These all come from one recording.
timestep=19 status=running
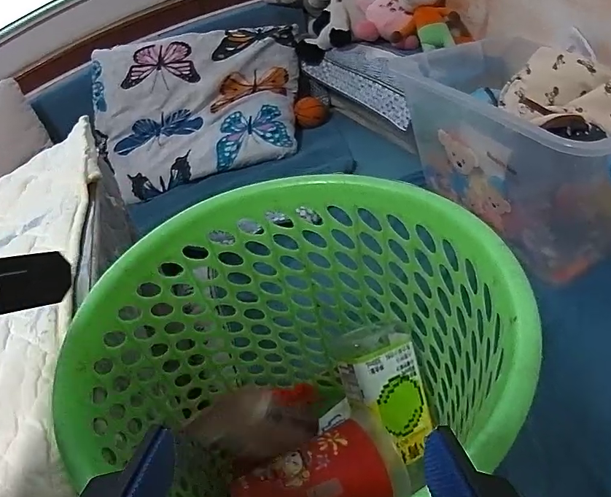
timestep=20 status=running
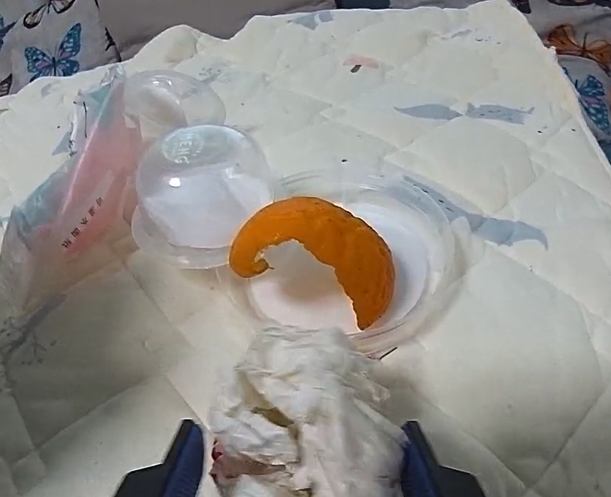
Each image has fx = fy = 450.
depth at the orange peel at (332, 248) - 14.3 cm
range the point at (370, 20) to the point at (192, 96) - 24.6 cm
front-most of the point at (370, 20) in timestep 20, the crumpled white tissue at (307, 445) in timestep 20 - the crumpled white tissue at (307, 445) in timestep 20
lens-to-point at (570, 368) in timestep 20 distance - 14.0 cm
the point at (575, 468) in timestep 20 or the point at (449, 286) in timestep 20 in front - the point at (575, 468) in timestep 20
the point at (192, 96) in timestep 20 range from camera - 24.7 cm
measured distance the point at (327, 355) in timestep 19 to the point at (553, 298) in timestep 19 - 36.6 cm
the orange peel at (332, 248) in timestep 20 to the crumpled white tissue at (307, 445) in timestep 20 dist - 6.6 cm
